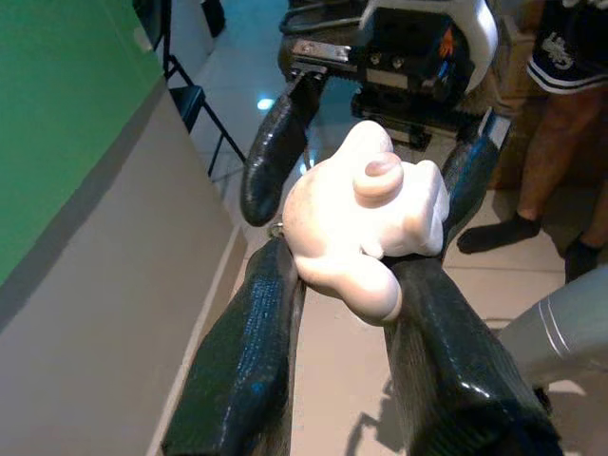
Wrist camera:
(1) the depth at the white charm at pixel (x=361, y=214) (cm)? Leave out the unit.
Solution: 8.4
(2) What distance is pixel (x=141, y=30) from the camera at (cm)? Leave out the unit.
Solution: 73.1
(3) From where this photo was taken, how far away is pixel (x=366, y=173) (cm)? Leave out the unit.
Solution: 8.6
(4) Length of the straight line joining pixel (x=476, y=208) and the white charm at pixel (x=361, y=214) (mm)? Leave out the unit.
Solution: 73
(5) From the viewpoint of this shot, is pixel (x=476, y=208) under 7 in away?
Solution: yes
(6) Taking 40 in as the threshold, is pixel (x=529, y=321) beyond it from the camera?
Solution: no
